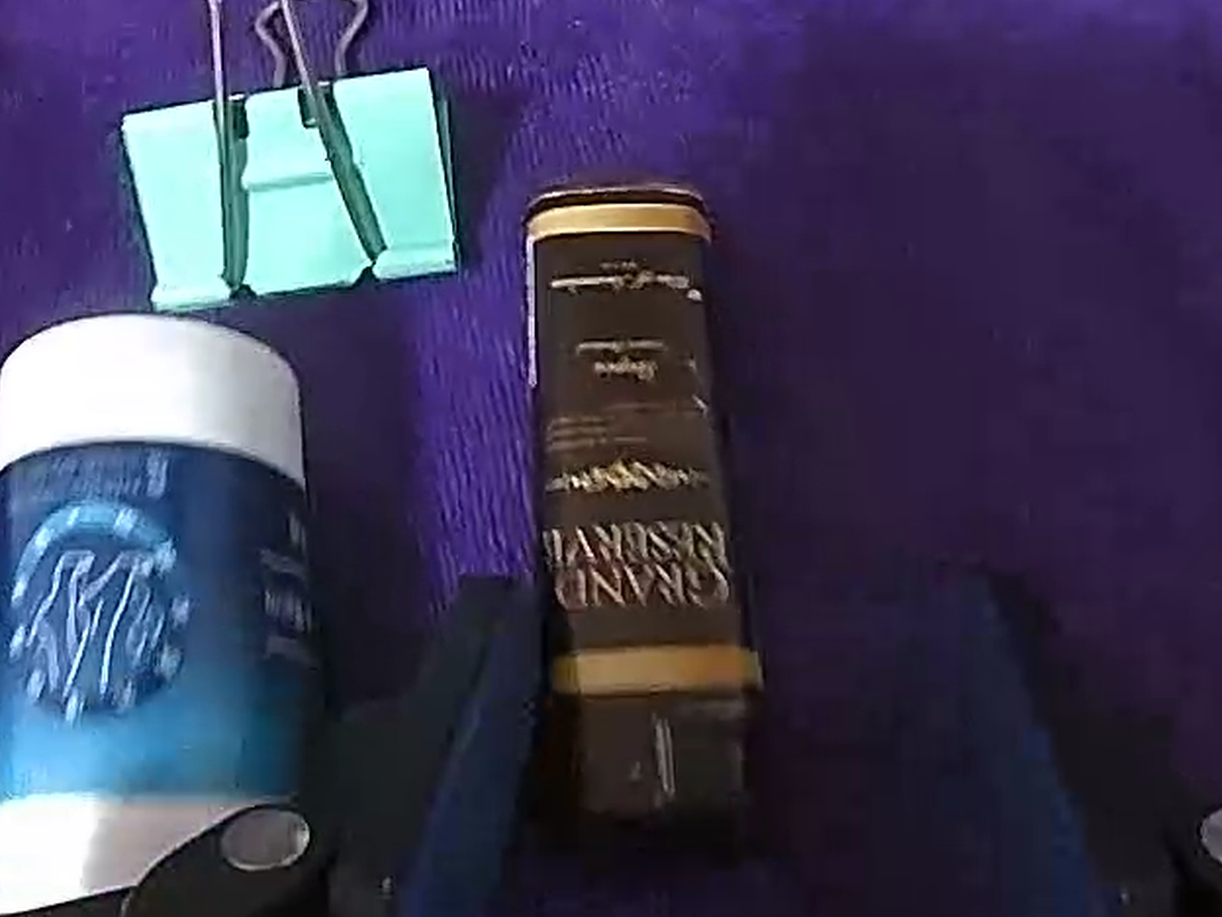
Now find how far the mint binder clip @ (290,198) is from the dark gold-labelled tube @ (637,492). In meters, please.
About 0.058 m, straight-line.
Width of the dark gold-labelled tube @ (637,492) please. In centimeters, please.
Something like 2.1 cm.
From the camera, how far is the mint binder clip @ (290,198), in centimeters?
That's 14.4 cm.
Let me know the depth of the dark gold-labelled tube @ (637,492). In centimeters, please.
Depth: 13.1 cm.
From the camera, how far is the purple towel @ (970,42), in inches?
The purple towel @ (970,42) sits about 7.0 in away.
